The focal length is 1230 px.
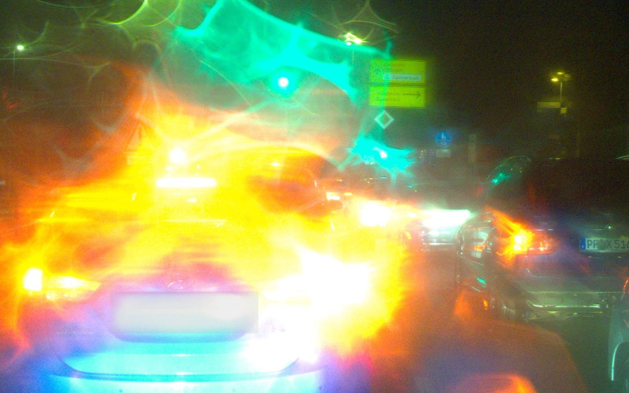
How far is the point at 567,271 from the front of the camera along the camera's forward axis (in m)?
10.6

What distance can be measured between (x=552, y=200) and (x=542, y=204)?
113 mm

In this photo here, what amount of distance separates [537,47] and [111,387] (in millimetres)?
41400

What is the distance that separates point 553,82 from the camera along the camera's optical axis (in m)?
47.6

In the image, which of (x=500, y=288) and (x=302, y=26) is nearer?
(x=500, y=288)

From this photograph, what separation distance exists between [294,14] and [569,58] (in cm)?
1096

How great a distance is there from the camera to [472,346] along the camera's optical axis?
11.3 metres

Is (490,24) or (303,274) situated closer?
(303,274)

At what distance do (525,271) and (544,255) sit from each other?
22cm

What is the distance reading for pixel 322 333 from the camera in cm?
550

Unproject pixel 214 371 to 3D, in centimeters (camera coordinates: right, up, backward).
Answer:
(-44, -77, -545)

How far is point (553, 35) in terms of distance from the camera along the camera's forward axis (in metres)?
48.7

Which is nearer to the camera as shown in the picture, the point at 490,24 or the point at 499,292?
the point at 499,292

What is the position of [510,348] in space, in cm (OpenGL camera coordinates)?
(169, -131, -1068)

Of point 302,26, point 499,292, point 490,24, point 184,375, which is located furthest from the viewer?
point 302,26

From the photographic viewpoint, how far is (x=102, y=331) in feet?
18.0

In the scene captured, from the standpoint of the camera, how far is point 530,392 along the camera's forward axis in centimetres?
944

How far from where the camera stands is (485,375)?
9.78 meters

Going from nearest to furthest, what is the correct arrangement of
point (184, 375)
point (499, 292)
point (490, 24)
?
point (184, 375) → point (499, 292) → point (490, 24)

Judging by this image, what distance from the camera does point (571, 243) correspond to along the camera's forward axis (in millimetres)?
10658

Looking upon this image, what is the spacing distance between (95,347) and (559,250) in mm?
5995

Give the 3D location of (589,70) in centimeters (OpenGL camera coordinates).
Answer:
(1041, 474, -4678)

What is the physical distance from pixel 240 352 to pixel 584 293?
5778 millimetres
